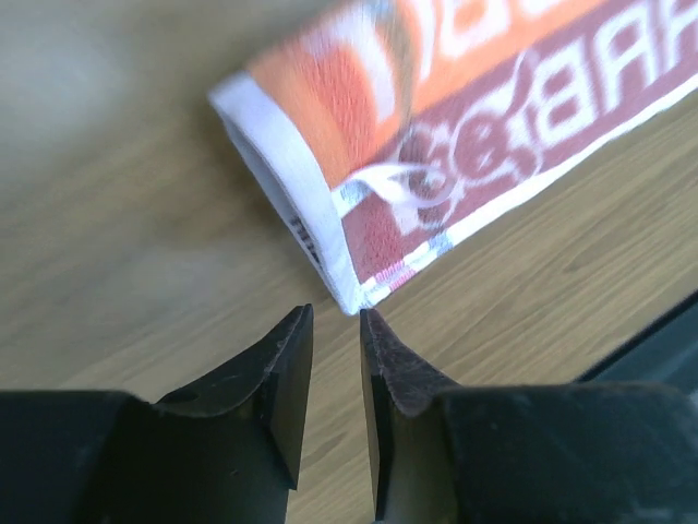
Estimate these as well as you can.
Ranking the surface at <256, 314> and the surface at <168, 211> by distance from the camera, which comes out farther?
That would be the surface at <256, 314>.
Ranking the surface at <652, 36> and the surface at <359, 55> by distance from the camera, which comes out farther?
That would be the surface at <652, 36>.
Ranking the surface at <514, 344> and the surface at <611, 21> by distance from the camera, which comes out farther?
That would be the surface at <514, 344>.
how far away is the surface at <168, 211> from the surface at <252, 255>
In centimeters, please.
Estimated: 3.9 centimeters.
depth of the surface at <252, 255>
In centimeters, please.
Roughly 18.9 centimeters.
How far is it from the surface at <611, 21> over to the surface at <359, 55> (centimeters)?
I'd say 13.6 centimeters.
